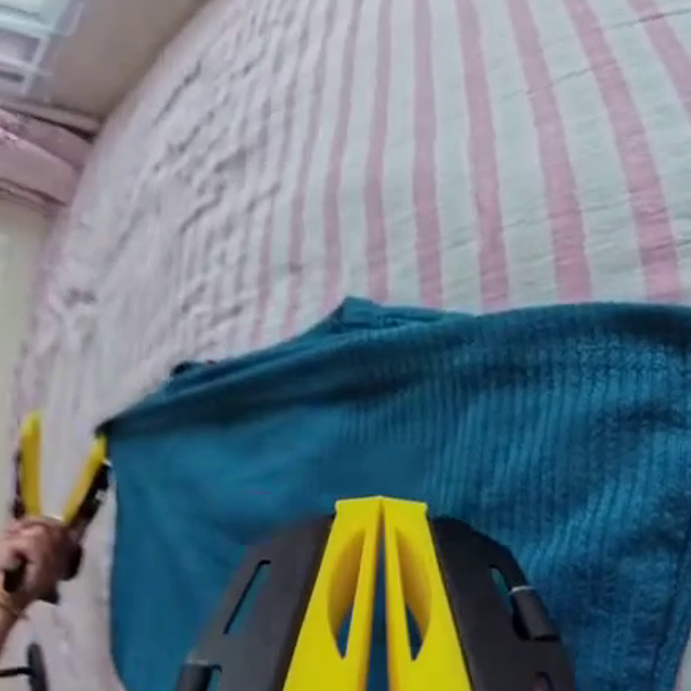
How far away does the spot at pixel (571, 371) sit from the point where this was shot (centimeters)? 17.8
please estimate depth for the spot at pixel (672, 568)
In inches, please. 4.8
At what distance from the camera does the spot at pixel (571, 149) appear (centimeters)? 21.1
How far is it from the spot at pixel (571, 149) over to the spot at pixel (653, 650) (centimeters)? 23.5
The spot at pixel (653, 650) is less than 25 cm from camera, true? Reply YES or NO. YES
